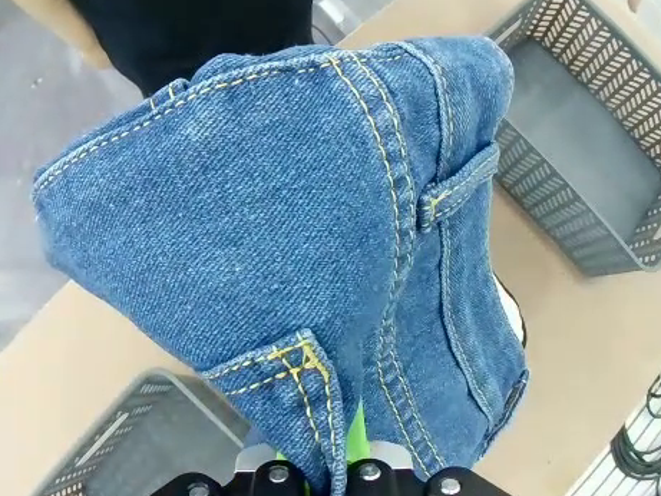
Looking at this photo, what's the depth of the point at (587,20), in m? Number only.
0.541
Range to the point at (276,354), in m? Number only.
0.102
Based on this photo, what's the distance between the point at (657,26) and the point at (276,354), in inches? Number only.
82.6
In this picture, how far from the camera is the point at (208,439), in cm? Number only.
52.9
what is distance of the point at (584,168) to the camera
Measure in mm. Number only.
607
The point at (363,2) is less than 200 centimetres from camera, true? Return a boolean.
True
